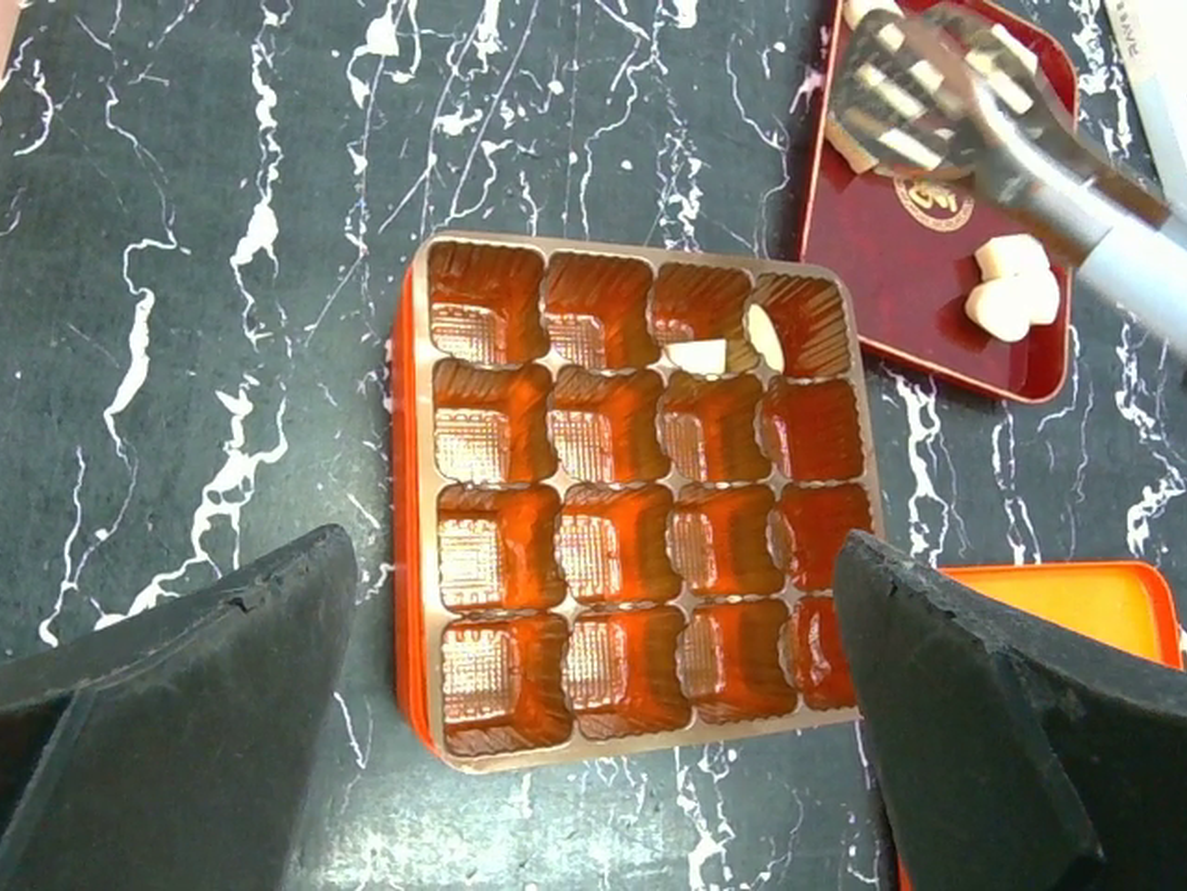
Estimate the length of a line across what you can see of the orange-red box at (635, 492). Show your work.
Real span ~ 17.9 cm
Edges: (633, 247), (638, 750)
Apparent span = sqrt((638 - 633)**2 + (750 - 247)**2) = 503 px
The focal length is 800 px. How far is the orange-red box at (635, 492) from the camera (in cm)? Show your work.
Distance = focal length * real span / apparent span = 800 * 17.9 / 503 = 28.5 cm
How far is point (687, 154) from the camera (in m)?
0.395
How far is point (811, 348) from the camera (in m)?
0.349
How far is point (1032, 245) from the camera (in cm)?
43.5
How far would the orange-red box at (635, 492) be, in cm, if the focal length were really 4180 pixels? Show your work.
Distance = focal length * real span / apparent span = 4180 * 17.9 / 503 = 148.8 cm
